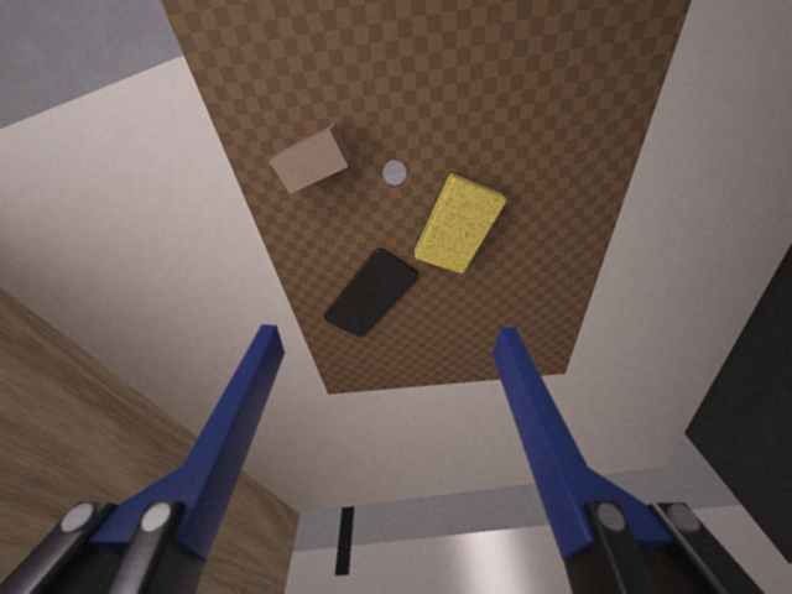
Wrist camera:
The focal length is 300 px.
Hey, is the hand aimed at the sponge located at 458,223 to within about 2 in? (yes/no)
no
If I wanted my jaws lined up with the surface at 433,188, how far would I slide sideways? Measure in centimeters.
4.6 cm to the right
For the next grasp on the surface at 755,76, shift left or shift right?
right
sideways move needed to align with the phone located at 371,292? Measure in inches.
1.1 in to the left
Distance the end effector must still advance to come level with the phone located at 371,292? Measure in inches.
about 9.9 in
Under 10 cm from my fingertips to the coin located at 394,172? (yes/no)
no
